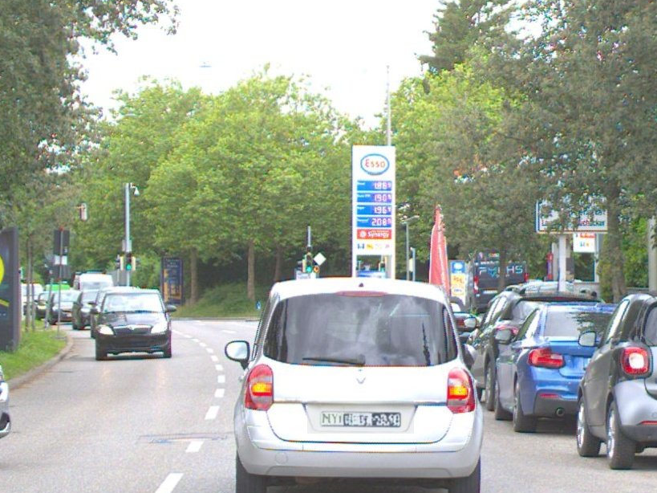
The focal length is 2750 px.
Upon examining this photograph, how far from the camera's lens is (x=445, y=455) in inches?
687

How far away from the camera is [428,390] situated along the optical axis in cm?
1749

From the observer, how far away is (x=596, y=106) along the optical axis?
41383mm

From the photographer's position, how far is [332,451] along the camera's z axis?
17.4m

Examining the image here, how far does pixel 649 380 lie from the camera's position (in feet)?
76.5

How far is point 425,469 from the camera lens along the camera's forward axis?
17426mm

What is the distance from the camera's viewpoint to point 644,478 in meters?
22.0

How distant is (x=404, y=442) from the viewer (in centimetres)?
1739

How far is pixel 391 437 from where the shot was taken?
17392 mm
